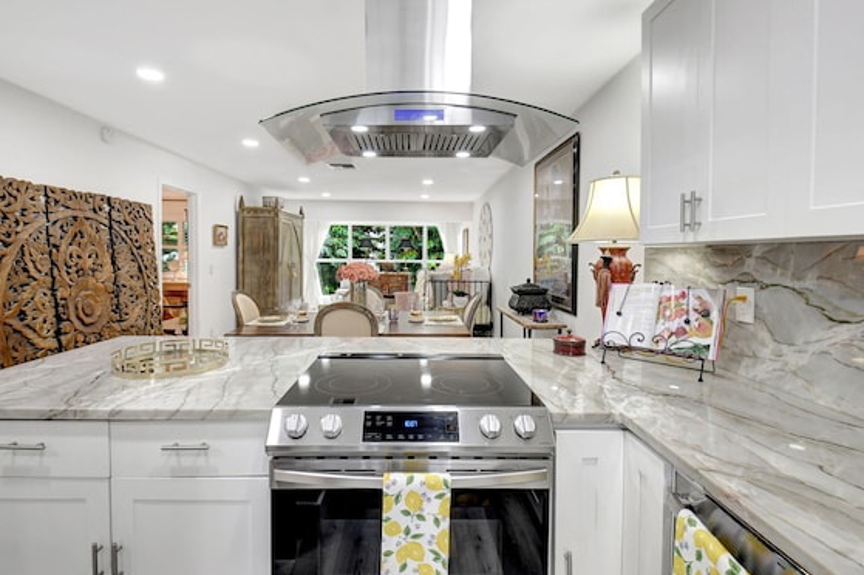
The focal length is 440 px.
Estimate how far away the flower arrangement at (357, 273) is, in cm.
368.0
